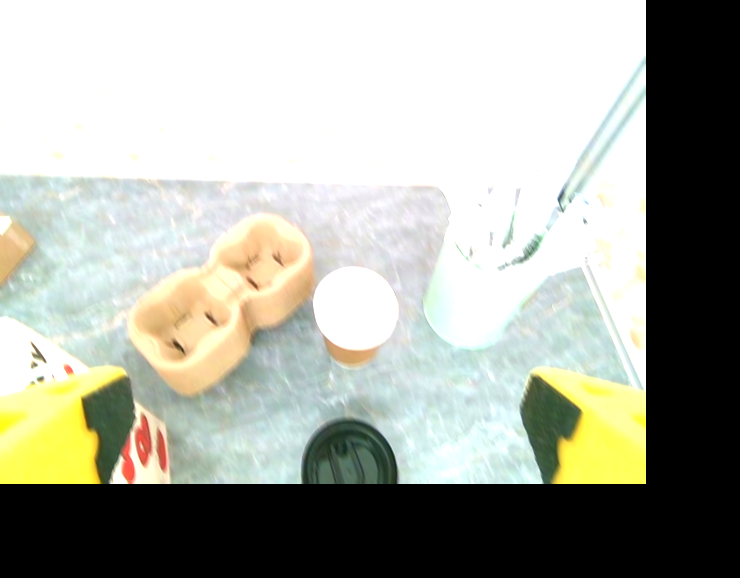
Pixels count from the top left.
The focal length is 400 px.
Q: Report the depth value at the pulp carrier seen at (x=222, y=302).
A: From where the picture was taken, the pulp carrier seen at (x=222, y=302) is about 16.8 inches away.
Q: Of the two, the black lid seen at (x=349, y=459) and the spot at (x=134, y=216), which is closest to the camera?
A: For the black lid seen at (x=349, y=459) versus the spot at (x=134, y=216), closer to the camera is the black lid seen at (x=349, y=459).
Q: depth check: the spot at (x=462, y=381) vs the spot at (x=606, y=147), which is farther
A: Ranking the spot at (x=462, y=381) and the spot at (x=606, y=147) by depth, the farther comes out as the spot at (x=606, y=147).
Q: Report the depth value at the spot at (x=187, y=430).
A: Along the camera's viewing axis, the spot at (x=187, y=430) is 17.4 inches out.
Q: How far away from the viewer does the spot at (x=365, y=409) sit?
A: Looking through the camera, the spot at (x=365, y=409) is about 17.9 inches away.
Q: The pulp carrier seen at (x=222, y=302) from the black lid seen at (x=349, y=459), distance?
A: From the pulp carrier seen at (x=222, y=302) to the black lid seen at (x=349, y=459) it is 8.0 inches.
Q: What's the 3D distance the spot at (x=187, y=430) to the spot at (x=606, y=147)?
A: The straight-line distance between the spot at (x=187, y=430) and the spot at (x=606, y=147) is 27.8 inches.
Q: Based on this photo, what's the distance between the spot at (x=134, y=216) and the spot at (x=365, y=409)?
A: Between the spot at (x=134, y=216) and the spot at (x=365, y=409), the distance is 18.5 inches.
